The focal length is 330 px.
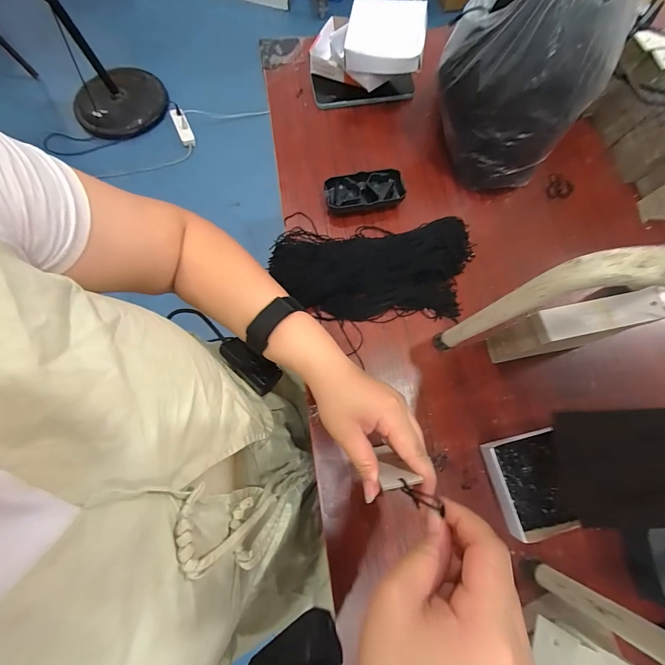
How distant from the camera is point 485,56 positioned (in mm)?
363

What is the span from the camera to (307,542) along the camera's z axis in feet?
1.513

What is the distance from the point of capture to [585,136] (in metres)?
0.520

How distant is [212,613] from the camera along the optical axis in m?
0.196

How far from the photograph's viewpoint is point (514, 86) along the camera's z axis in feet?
1.200

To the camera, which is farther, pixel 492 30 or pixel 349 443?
pixel 492 30

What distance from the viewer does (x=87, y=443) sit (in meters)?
0.167

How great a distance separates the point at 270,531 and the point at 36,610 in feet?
0.469

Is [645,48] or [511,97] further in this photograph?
[645,48]

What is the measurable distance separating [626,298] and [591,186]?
0.266 m

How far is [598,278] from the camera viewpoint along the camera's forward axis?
0.186 metres

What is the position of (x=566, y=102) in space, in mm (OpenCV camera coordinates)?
(263, -259, 366)

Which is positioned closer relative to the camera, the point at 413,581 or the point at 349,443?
the point at 413,581

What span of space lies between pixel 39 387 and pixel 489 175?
523mm

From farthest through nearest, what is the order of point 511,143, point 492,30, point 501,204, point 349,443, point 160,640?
point 501,204 > point 511,143 > point 492,30 > point 349,443 > point 160,640

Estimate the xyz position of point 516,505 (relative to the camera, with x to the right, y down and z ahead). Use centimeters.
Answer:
(20.4, 19.2, 36.1)

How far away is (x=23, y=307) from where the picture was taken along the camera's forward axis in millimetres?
162

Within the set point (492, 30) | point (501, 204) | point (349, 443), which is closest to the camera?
point (349, 443)

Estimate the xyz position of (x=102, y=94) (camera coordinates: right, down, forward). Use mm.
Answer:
(-1016, -1054, 1444)

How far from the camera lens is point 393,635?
15.6cm

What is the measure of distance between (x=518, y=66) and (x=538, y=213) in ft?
0.667

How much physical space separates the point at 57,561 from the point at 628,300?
47.8cm

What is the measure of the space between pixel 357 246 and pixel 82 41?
1738 mm
